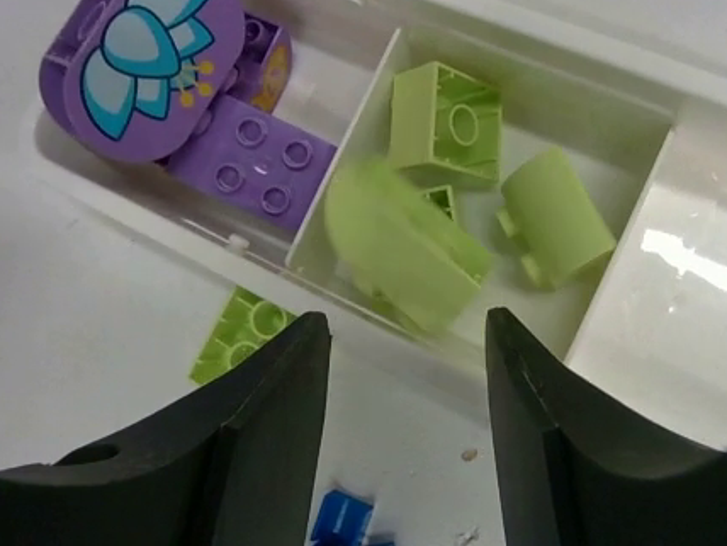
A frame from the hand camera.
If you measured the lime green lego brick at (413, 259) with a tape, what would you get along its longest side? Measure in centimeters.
5.1 cm.
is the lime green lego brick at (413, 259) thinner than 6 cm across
Yes.
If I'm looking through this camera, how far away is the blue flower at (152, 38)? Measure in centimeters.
18.9 cm.
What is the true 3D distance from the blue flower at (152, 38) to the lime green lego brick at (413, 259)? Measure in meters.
0.097 m.
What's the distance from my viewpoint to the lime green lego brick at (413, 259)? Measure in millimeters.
184 mm.
